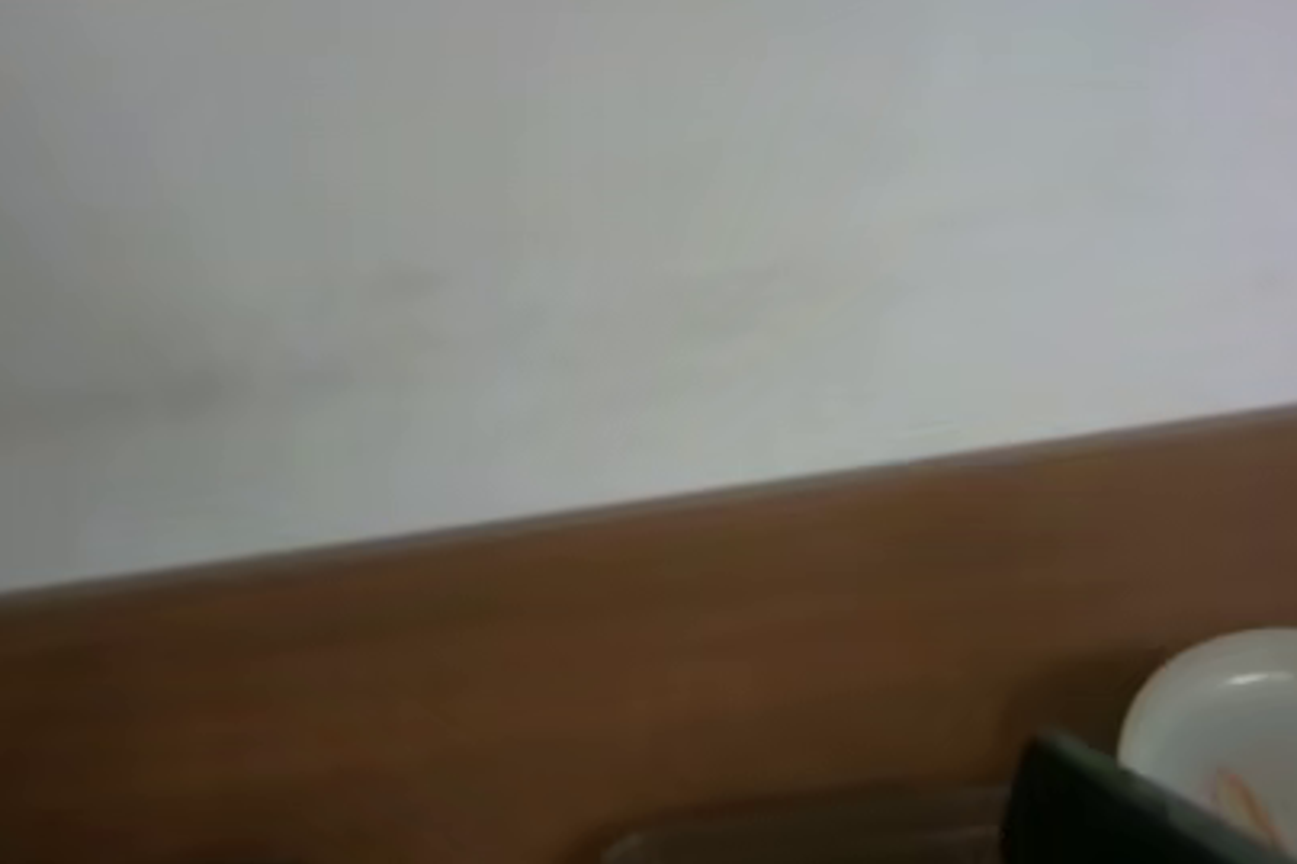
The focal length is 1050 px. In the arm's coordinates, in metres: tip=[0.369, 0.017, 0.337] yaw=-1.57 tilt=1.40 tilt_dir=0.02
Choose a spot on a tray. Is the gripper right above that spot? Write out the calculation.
Tray: pixel (756, 862)
Where the gripper would land: below the image
Gap right in the image: about 0.068 m
Gap up in the image: about 0.195 m
Image right, in the arm's axes = (cos(yaw), sin(yaw)) = (cos(-1.57), sin(-1.57)) = (0.001, -1.000)
Image up, in the arm's axes = (-sin(yaw), cos(yaw)) = (1.000, 0.001)
Move = gap right * image right + gap up * image up = 0.068 * (0.001, -1.000) + 0.195 * (1.000, 0.001) = (0.195, -0.068) m
New position = tip + move = (0.369, 0.017) + (0.195, -0.068) = (0.564, -0.051) m
Length of the move = sqrt(0.195^2 + (-0.068)^2) = 0.207 m
Lined up (within 0.02 m)? 0.207 >= 0.02, so no
